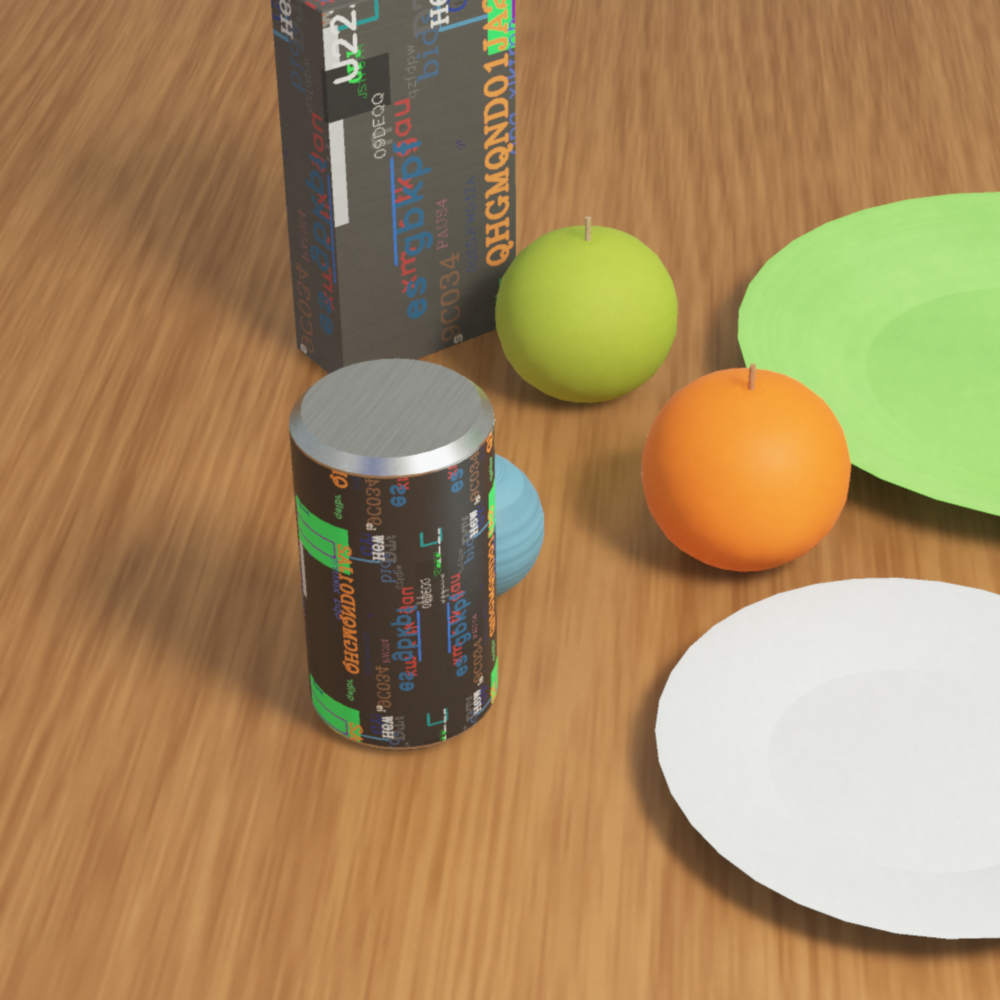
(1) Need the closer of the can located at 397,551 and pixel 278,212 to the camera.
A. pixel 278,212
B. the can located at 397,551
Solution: B
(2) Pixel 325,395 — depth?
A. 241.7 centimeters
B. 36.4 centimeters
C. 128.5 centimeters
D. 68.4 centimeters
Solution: D
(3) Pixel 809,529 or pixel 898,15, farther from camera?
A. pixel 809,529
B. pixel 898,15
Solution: B
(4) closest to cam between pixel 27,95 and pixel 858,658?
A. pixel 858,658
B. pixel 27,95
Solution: A
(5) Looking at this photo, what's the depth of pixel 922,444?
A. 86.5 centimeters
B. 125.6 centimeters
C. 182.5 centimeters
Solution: A
